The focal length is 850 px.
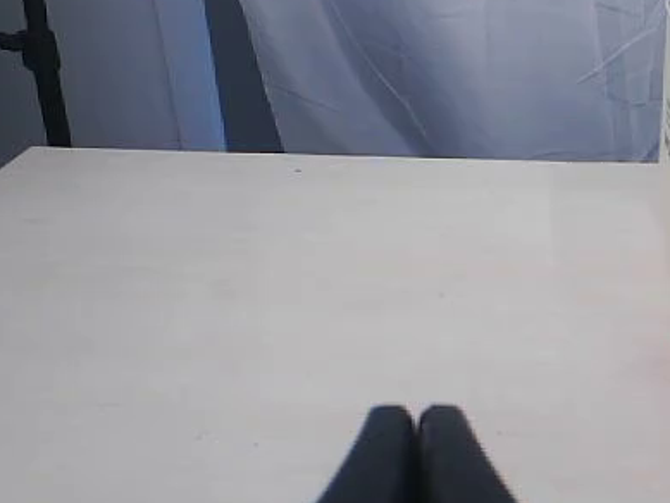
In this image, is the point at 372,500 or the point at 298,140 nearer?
the point at 372,500

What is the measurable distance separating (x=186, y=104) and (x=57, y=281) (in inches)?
24.96

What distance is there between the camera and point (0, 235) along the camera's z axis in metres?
0.619

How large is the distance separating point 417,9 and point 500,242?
356mm

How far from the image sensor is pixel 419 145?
0.965 m

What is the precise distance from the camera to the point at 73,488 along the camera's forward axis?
1.291ft

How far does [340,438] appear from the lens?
1.330 ft

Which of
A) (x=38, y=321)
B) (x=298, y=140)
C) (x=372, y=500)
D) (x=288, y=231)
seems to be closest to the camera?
(x=372, y=500)

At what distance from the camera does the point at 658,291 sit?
1.619ft

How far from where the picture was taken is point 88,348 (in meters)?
0.487

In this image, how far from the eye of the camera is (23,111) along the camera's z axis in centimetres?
108.0

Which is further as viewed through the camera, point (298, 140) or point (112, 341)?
point (298, 140)

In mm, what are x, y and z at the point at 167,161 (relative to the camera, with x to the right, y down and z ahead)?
(-138, -75, 722)

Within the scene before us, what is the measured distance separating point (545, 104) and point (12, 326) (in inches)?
21.18

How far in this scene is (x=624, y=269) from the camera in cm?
52.0

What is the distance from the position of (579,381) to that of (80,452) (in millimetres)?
246

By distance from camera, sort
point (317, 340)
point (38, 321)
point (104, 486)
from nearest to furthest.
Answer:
point (104, 486) < point (317, 340) < point (38, 321)

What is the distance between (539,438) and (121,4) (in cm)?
87.9

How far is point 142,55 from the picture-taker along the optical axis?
1130mm

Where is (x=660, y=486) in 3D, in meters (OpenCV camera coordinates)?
(0.142, 0.102, 0.362)

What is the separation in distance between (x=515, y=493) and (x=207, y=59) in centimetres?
83.5

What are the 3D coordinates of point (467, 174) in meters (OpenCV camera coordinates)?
(0.104, -0.060, 0.660)

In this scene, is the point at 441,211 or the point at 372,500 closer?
the point at 372,500
